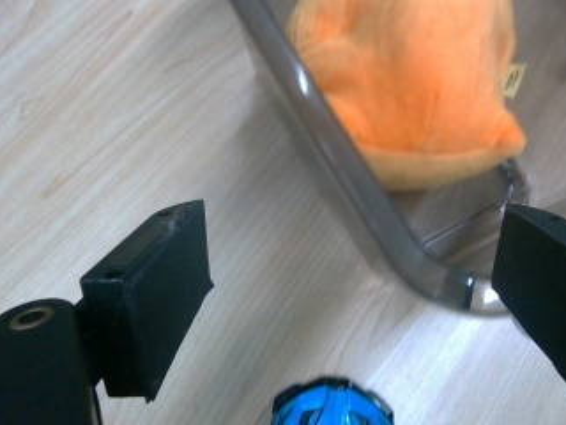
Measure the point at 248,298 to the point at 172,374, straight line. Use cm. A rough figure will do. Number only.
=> 6
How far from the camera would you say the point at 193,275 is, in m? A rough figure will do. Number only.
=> 0.10
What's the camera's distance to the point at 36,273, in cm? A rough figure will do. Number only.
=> 25
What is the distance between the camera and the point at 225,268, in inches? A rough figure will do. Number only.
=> 10
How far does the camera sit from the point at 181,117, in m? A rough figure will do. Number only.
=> 0.27
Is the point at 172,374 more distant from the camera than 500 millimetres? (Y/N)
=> N
